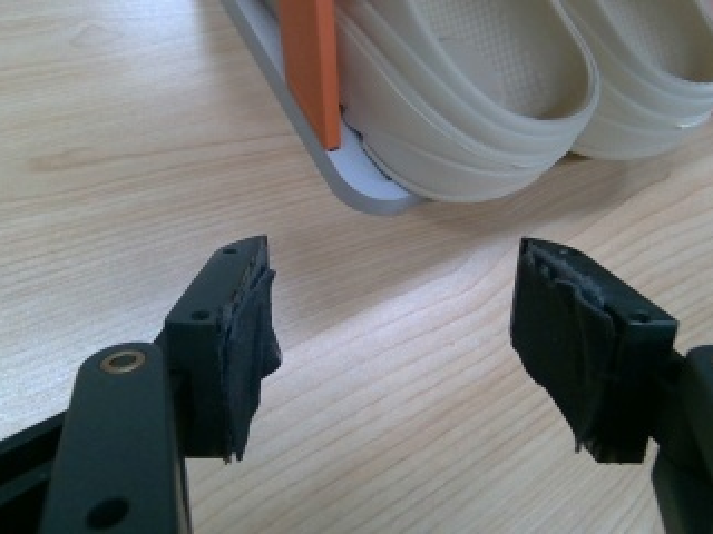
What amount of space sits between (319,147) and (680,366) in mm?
160

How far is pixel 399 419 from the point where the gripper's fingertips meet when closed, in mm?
79

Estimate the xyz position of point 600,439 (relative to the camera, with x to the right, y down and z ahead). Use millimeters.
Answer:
(40, 28, 79)

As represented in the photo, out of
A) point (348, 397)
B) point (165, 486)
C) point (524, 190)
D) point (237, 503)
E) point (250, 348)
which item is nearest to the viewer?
point (165, 486)

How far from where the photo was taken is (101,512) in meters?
0.047

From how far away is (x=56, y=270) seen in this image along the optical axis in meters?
0.160

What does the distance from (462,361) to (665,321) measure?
0.410 ft

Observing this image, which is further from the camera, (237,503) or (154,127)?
(154,127)

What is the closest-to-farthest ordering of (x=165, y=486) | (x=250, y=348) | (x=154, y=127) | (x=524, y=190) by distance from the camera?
(x=165, y=486), (x=250, y=348), (x=154, y=127), (x=524, y=190)

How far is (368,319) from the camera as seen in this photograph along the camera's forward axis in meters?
0.188

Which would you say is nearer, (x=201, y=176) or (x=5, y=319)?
(x=5, y=319)

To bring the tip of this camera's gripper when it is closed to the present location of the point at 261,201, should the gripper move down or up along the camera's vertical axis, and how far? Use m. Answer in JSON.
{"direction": "up", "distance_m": 0.034}

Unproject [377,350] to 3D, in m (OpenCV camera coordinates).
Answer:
(0.008, 0.032, 0.184)

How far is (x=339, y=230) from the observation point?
0.658 ft

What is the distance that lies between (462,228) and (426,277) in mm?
33

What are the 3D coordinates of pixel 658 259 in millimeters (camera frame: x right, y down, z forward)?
(155, -4, 251)

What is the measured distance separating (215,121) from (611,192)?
206mm

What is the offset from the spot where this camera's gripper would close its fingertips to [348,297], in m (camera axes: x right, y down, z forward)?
(-0.010, 0.004, 0.076)

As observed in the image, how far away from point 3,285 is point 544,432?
0.661ft

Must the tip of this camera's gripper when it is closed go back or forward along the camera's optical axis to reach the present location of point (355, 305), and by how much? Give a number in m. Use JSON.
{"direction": "forward", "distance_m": 0.075}

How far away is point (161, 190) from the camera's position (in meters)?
0.184

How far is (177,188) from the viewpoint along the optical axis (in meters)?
0.186

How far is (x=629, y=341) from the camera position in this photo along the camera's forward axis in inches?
2.85

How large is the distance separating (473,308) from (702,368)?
0.453 feet

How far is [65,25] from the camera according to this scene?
0.201 meters

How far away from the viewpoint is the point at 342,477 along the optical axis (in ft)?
0.530

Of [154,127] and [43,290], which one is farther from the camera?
[154,127]
